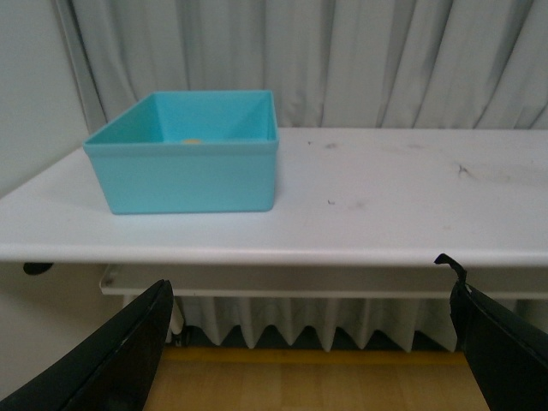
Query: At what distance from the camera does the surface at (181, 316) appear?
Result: 968 mm.
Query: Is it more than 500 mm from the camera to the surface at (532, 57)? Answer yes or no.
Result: Yes.
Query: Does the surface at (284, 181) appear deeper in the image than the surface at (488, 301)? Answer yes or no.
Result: Yes.
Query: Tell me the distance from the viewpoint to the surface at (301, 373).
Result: 935 mm.
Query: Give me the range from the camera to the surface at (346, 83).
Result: 688 mm.
